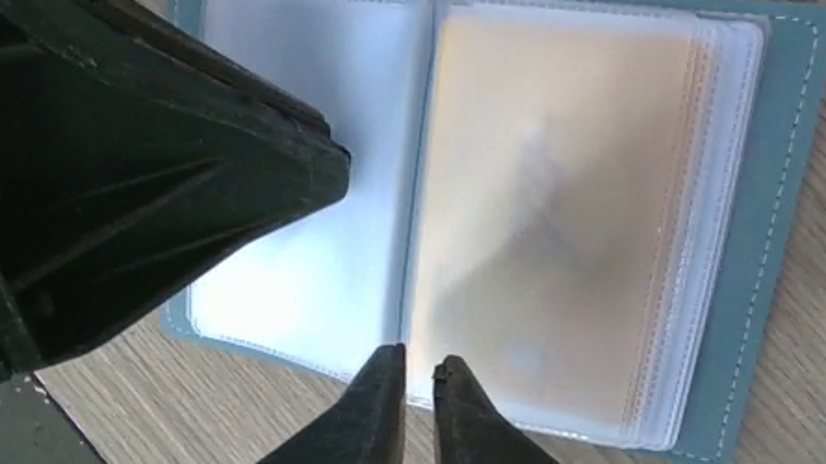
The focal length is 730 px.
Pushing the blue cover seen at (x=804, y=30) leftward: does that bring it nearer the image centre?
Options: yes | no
yes
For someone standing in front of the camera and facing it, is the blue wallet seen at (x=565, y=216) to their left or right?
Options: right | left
left
